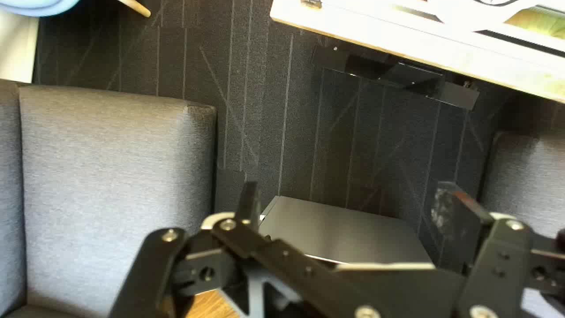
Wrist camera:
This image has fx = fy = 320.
Q: Estimate how far from the lens the surface at (245, 147) is.
(A) 1.42 metres
(B) 2.80 metres
A: (A)
Q: What's the distance to the surface at (390, 101) from the camera position?
(A) 1.29 metres
(B) 2.76 metres
(C) 12.58 metres
(D) 5.89 metres
A: (A)
Q: Is the surface at (164, 158) in front of the surface at (265, 48), as seen from the camera?
(A) No
(B) Yes
A: (B)
Q: What distance separates the surface at (465, 282) from the camera?
(A) 0.17 metres
(B) 0.25 metres
(C) 0.12 metres
(D) 0.08 metres
A: (D)
Q: Does the surface at (206, 69) sit beyond the 0.89 metres mark from the camera?
(A) Yes
(B) No
A: (A)
Q: Tell me the distance from the camera to the surface at (282, 43).
(A) 1.32 metres
(B) 0.30 metres
(C) 0.62 metres
(D) 2.79 metres
A: (A)
